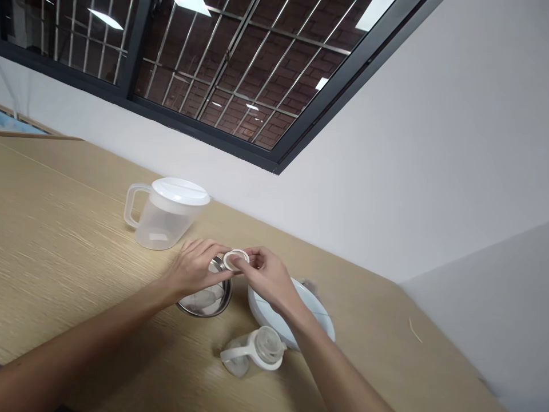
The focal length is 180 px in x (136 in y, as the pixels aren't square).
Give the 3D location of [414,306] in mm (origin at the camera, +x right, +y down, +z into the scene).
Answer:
(510, 520, 941)

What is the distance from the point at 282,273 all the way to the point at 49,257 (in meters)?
0.423

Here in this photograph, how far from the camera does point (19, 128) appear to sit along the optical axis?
56.0 cm

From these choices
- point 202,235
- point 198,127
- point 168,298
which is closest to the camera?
point 168,298

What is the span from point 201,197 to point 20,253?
370 mm

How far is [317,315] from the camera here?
45.0 centimetres

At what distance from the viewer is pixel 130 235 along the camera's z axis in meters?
0.364

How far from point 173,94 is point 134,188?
1854mm

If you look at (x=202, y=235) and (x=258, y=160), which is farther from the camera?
(x=258, y=160)

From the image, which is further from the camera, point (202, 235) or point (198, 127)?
point (198, 127)

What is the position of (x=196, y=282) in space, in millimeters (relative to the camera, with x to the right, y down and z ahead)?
(-115, 155, 249)

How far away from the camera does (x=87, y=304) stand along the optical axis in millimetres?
205

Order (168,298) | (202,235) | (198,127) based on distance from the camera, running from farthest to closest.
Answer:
1. (198,127)
2. (202,235)
3. (168,298)

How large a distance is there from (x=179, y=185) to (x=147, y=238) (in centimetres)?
21.9

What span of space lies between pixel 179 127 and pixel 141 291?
83.5 cm

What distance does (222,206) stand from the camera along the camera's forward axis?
0.785 m

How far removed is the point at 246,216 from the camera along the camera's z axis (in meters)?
0.814

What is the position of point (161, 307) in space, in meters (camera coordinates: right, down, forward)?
(-0.155, 0.194, 0.217)

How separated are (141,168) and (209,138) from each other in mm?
382

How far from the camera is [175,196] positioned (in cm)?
31.6

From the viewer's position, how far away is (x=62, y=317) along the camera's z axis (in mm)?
173

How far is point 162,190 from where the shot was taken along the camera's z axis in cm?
30.3
